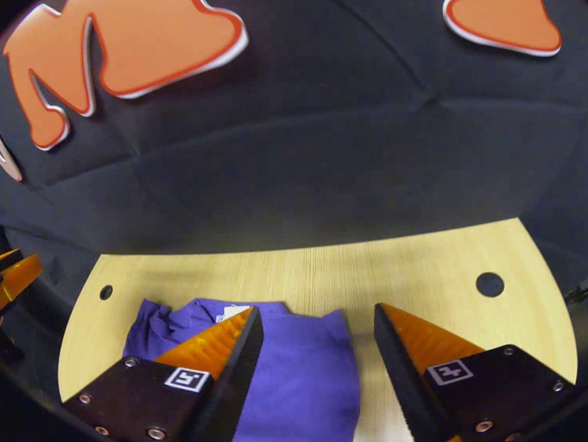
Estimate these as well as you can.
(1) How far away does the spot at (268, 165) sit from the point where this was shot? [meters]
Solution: 0.282 meters, roughly.
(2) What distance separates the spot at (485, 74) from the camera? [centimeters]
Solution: 15.2 centimeters from the camera.
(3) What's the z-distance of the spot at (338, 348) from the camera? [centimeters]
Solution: About 31.4 centimeters from the camera.
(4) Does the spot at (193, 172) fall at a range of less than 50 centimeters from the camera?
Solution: Yes
